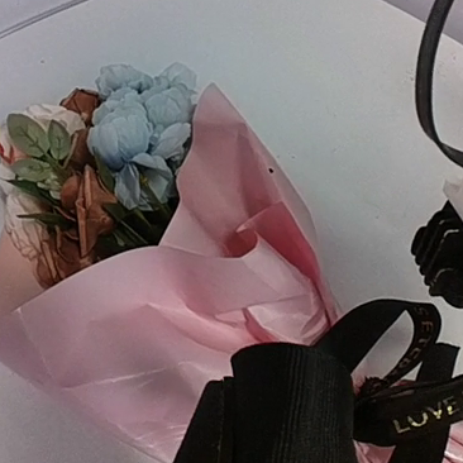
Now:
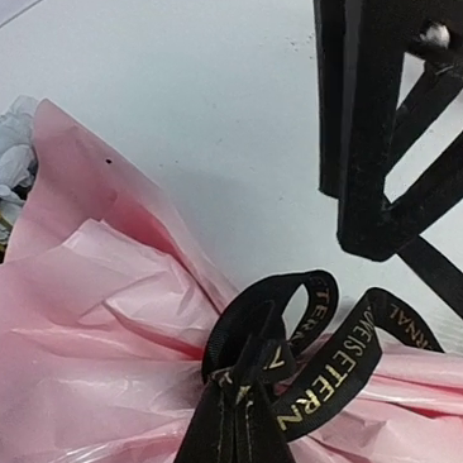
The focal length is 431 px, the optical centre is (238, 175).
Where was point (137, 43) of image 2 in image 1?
[272, 39]
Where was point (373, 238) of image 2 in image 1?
moved
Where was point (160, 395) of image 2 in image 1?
hidden
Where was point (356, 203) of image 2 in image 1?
moved
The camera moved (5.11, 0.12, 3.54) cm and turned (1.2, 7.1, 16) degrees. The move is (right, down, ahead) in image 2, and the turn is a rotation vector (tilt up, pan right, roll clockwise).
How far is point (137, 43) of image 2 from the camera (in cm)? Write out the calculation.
Same point in image 1: (272, 39)
Lens distortion: too large to triangulate
Depth ≈ 47.5 cm
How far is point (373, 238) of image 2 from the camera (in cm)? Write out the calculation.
Same point in image 1: it moved, so can't triangulate
Depth ≈ 11.2 cm
